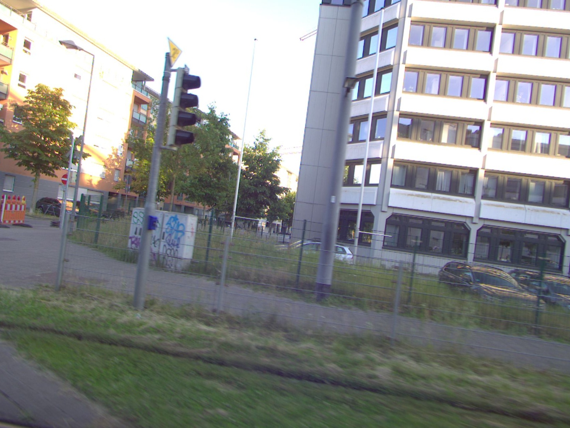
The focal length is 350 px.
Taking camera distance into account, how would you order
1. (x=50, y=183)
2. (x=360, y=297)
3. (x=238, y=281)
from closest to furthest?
(x=360, y=297)
(x=238, y=281)
(x=50, y=183)

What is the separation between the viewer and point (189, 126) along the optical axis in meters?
5.20

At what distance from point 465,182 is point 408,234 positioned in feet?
17.0

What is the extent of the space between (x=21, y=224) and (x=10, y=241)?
7642 millimetres

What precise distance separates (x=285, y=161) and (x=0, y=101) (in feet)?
78.1

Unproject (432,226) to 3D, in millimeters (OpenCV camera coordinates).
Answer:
(10003, 835, 24180)

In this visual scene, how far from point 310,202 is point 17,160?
2326 cm

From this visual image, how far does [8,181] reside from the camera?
94.7ft

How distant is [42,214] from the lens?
2604 cm

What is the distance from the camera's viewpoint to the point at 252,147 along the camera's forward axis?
27.3 meters

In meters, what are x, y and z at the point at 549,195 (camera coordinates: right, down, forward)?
(17.53, -1.13, 23.92)

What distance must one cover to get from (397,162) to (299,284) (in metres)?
18.6

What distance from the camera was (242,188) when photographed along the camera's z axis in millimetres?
24372

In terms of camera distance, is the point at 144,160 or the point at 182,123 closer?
the point at 182,123

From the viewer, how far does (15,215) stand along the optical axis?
15932 mm

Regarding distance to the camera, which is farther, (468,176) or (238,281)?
(468,176)

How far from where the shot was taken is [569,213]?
77.2ft

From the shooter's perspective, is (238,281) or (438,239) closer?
(238,281)

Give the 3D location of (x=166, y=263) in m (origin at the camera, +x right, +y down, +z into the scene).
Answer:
(-3.07, 1.23, 9.00)

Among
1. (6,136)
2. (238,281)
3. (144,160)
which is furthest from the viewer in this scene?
(6,136)

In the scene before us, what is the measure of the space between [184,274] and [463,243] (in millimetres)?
25366

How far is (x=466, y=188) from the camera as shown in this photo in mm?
24362

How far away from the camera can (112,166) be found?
38949 mm
